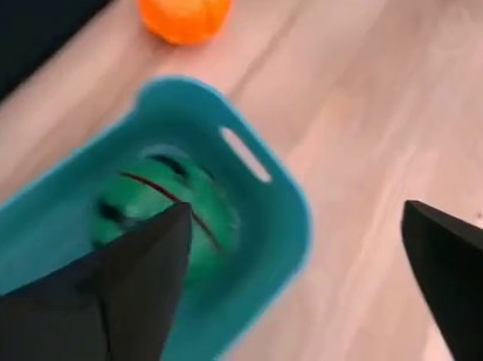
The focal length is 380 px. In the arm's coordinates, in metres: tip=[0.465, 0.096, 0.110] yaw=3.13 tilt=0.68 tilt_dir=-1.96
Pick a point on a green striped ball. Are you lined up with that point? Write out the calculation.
Green striped ball: pixel (150, 199)
Going straight down, the gripper lands at: (221, 234)
Offset right in the image ≈ -0.039 m
Offset up in the image ≈ 0.012 m
Image right, in the arm's axes = (cos(yaw), sin(yaw)) = (cos(3.13), sin(3.13)) = (-1.000, 0.012)
Image up, in the arm's axes = (-sin(yaw), cos(yaw)) = (-0.012, -1.000)
Move = offset right × image right + offset up × image up = -0.039 × (-1.000, 0.012) + 0.012 × (-0.012, -1.000) = (0.039, -0.012) m
Target = tip + move = (0.465, 0.096) + (0.039, -0.012) = (0.504, 0.084) m
Distance to move = √(0.039² + (-0.012)²) = 0.041 m
Lined up (within 0.02 m)? 0.041 ≥ 0.02, so no
